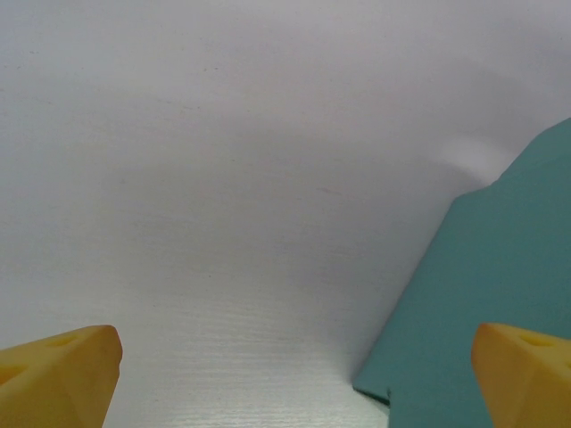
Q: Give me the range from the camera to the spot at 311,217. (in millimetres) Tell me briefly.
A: Measured from the camera, the spot at 311,217 is 213 millimetres away.
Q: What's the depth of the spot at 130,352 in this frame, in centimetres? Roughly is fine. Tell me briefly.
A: From the lens, the spot at 130,352 is about 17 centimetres away.
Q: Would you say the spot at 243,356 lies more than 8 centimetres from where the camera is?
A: Yes
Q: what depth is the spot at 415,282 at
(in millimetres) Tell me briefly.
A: The camera sees the spot at 415,282 at a depth of 221 millimetres.
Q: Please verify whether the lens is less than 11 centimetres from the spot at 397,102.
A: No
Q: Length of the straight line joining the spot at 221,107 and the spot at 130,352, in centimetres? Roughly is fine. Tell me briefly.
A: The spot at 221,107 and the spot at 130,352 are 14 centimetres apart.
